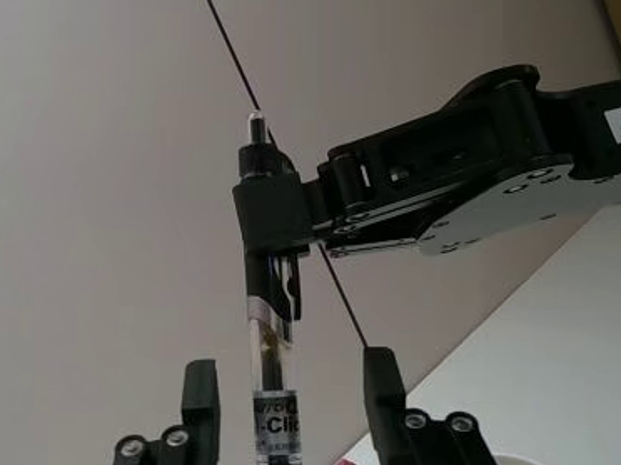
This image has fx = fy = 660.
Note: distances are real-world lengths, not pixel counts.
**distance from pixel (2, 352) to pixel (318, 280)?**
They're about 0.263 m apart.

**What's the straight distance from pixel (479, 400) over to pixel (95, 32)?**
Around 0.434 m, point to point.

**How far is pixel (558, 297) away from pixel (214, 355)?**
Somewhere around 0.375 m.

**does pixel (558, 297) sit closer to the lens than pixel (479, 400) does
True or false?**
False.

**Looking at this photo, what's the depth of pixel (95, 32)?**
0.470 m from the camera.

